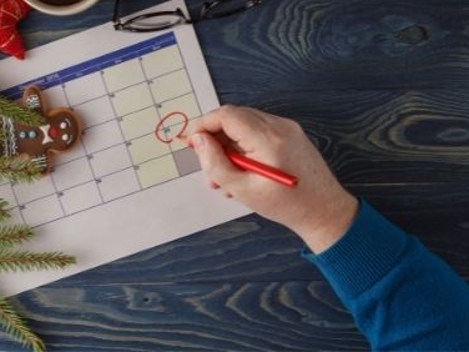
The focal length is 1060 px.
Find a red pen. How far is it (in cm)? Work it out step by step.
Position in the image: (257, 167)
Endpoints: (180, 137), (297, 184)
Size in the image = sqrt((297 - 180)^2 + (184 - 137)^2) = 126 px
Actual size: about 10.5 cm
Distance from the camera = focal length * actual size / size in the image = 1060 * 10.5 / 126 = 88.3 cm
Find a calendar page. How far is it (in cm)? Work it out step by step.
Position in the image: (110, 149)
Endpoints: (58, 278), (162, 4)
Size in the image = sqrt((162 - 58)^2 + (278 - 4)^2) = 293 px
Actual size: about 27.7 cm
Distance from the camera = focal length * actual size / size in the image = 1060 * 27.7 / 293 = 100.2 cm
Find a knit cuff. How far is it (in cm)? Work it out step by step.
Position in the image: (361, 254)
Endpoints: (329, 282), (392, 224)
Size in the image = sqrt((392 - 329)^2 + (282 - 224)^2) = 86 px
Actual size: about 7.3 cm
Distance from the camera = focal length * actual size / size in the image = 1060 * 7.3 / 86 = 90.0 cm
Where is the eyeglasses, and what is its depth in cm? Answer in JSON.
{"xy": [177, 15], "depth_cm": 99.2}
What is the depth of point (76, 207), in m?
1.001
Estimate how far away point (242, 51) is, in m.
0.996
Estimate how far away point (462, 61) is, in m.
0.988
